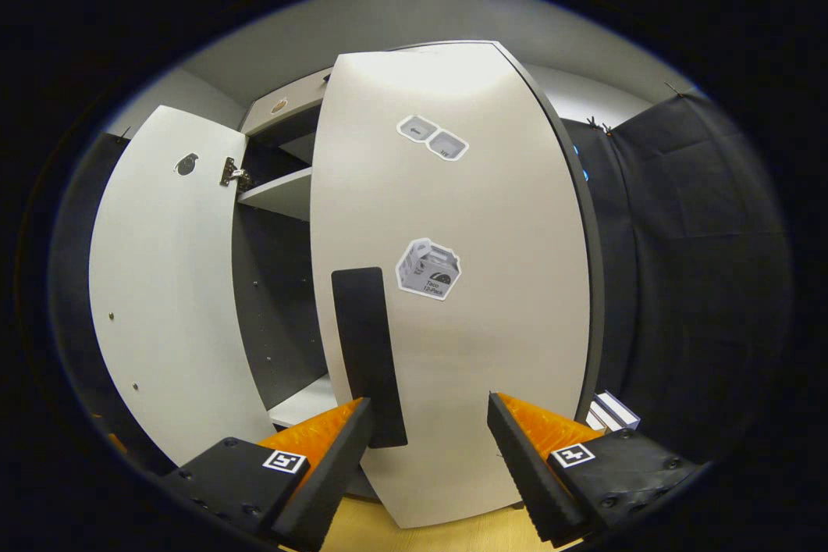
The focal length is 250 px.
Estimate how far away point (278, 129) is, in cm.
33.0
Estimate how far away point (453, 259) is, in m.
0.210
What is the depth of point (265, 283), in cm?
41.4
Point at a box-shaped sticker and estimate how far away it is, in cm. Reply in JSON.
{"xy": [429, 269], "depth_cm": 21.0}
